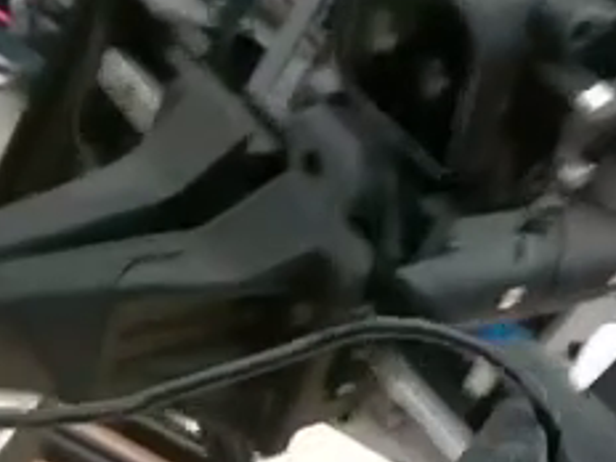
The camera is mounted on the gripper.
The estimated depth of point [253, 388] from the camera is 18.1 cm.
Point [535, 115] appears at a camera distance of 17.2 cm.
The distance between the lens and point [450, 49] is 17.2 cm.
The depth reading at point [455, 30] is 16.8 cm.
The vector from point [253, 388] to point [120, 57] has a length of 10.6 cm.
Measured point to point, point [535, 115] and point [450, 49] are 2.2 cm apart.
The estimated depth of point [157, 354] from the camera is 17.1 cm.
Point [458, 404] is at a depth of 16.7 cm.
